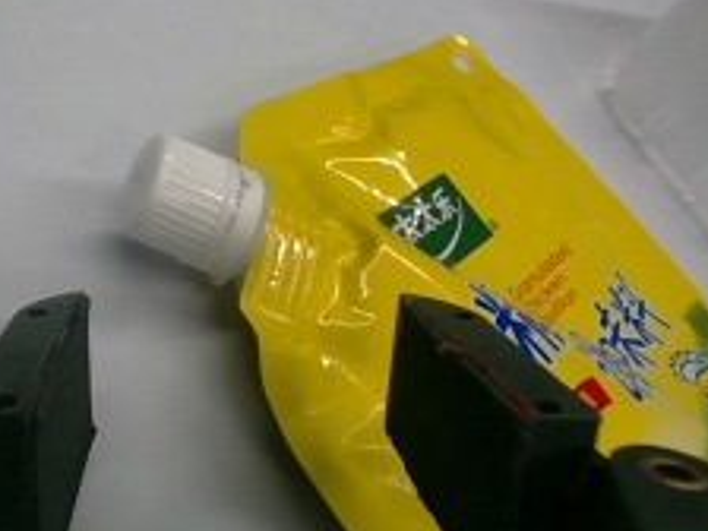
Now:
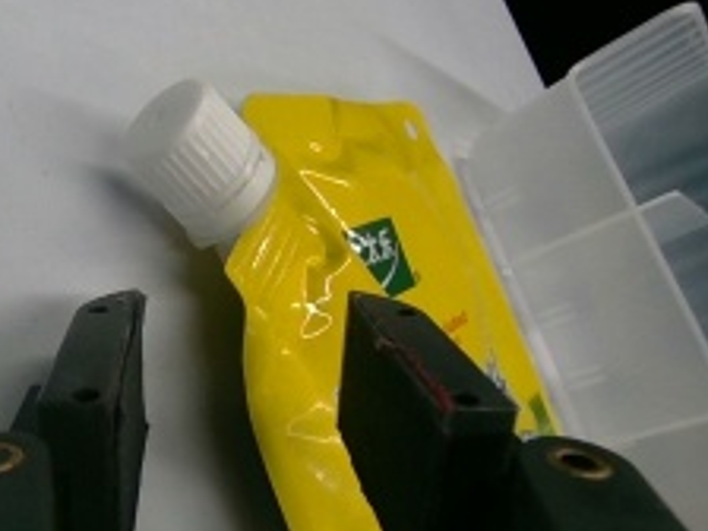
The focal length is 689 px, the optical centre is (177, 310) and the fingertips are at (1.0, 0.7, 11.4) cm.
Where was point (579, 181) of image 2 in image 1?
out of view
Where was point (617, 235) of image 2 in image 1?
out of view
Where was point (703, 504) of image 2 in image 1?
out of view
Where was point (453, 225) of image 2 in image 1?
[536, 152]
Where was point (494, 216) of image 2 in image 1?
[657, 140]
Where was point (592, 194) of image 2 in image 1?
out of view
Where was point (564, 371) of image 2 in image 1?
out of view
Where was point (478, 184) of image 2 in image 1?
[629, 111]
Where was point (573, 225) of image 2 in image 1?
out of view
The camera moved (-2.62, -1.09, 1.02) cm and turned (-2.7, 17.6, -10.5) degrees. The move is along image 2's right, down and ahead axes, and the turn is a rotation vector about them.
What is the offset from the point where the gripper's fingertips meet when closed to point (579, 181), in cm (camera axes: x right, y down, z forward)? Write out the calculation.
Same point in image 1: out of view, so can't triangulate
Depth by eye ≈ 25.2 cm
Right of the camera ≈ 14.9 cm
Down from the camera ≈ -4.8 cm
Offset = (right, down, depth) − fingertips = (14.9, -4.8, 25.2) − (1.0, 0.7, 11.4) = (13.9, -5.5, 13.8) cm
Would closing now pinch that exact spot? no
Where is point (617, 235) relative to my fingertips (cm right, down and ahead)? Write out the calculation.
Same point in image 1: out of view, so can't triangulate
Depth by eye ≈ 24.4 cm
Right of the camera ≈ 15.8 cm
Down from the camera ≈ -2.7 cm
Offset = (right, down, depth) − fingertips = (15.8, -2.7, 24.4) − (1.0, 0.7, 11.4) = (14.8, -3.4, 13.0) cm
Would closing now pinch that exact spot? no
